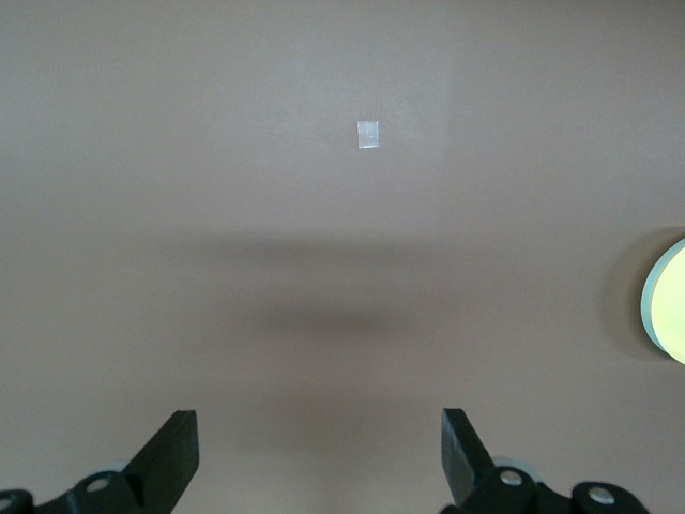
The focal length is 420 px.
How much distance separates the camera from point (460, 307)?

about 21 in

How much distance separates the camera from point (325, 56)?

about 18 in

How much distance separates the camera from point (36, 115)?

about 19 in

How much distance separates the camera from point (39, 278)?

about 21 in

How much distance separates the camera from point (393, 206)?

about 20 in

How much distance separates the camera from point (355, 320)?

about 21 in

